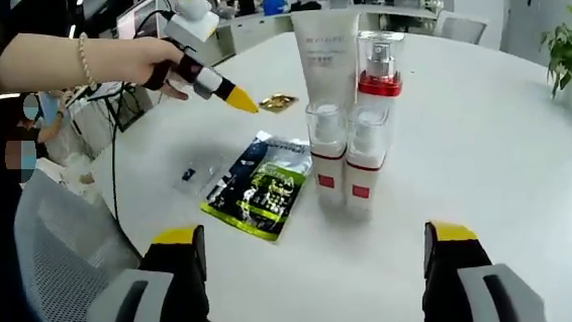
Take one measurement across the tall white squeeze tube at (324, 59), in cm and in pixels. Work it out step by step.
Actual size ≈ 4.9 cm
Endpoints: (301, 59), (355, 59)
Size in pixels = 355 - 301 = 54 px
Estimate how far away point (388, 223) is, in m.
0.200
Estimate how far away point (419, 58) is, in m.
0.596
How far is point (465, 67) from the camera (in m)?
0.529
